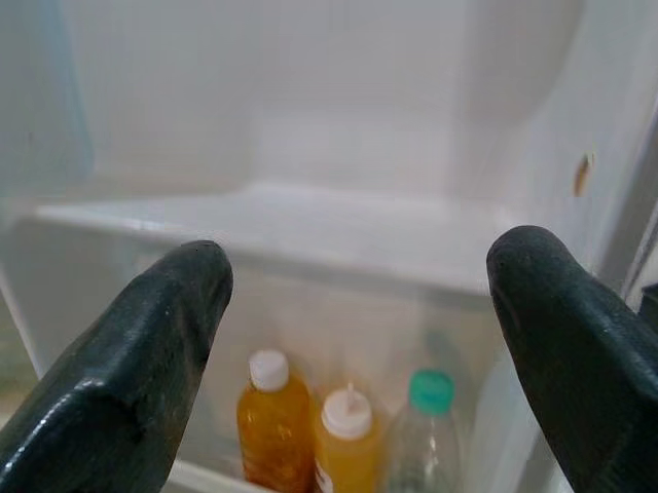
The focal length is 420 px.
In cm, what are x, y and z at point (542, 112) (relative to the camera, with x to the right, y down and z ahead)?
(10.3, -6.2, 20.0)

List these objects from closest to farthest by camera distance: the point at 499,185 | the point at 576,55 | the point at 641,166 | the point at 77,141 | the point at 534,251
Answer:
1. the point at 534,251
2. the point at 641,166
3. the point at 576,55
4. the point at 499,185
5. the point at 77,141

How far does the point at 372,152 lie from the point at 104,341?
7.89 inches

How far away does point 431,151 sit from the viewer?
0.23m

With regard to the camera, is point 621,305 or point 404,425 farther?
point 404,425

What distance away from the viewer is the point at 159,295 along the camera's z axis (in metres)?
0.07

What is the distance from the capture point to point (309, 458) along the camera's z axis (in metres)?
0.34

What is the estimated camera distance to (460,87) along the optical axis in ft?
0.70

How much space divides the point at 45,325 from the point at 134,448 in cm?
30.3

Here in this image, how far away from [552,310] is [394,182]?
17.6 cm

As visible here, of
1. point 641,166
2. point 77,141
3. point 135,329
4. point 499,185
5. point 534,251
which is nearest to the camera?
point 135,329

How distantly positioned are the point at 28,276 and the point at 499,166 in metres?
0.31

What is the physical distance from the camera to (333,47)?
0.22m

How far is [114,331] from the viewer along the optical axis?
0.06 meters

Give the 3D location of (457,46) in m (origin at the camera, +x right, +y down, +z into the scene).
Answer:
(0.063, -0.095, 0.204)

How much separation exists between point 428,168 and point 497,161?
0.04 metres

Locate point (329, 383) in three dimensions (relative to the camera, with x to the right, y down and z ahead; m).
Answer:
(0.001, 0.110, 0.319)

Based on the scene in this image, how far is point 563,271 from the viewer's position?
0.08 meters

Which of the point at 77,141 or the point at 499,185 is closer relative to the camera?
the point at 499,185

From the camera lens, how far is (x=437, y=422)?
0.28 m

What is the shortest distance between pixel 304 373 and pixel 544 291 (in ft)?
0.89

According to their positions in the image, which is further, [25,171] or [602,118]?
[25,171]

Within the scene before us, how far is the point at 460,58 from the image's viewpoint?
0.677ft
